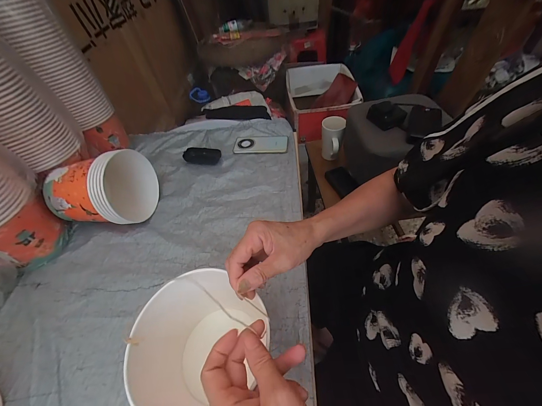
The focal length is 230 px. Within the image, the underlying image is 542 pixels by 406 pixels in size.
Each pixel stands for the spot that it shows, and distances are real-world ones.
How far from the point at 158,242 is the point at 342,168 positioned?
0.65m

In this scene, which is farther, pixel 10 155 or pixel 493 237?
pixel 10 155

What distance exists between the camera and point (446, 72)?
1.43 meters

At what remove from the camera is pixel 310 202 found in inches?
49.22

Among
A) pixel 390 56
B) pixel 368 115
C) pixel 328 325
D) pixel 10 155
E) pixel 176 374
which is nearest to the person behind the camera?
pixel 176 374

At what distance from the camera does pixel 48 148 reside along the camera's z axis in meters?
0.49

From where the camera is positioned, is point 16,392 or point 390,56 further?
point 390,56

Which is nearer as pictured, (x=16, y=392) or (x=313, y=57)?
(x=16, y=392)

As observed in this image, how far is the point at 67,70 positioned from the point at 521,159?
0.80m

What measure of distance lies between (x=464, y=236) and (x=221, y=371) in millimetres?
275

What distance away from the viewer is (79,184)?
1.494ft

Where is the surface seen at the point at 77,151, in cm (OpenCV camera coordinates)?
(-45.7, -12.2, 55.1)

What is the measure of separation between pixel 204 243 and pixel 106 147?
43.8 cm

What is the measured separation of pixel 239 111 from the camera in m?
1.09

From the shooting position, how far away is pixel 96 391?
35.2 cm

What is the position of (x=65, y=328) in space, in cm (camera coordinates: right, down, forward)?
(-36.4, 22.3, 41.2)

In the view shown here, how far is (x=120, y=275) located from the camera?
47.0cm

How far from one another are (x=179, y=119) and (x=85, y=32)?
510 millimetres

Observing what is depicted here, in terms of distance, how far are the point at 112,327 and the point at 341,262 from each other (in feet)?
1.67

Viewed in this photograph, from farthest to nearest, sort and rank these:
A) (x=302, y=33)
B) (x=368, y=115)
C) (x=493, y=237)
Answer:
(x=302, y=33) → (x=368, y=115) → (x=493, y=237)

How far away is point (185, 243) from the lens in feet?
1.67

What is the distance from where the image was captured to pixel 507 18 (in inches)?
20.99

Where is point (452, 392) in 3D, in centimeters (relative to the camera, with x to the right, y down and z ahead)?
(16.6, 17.4, 21.4)
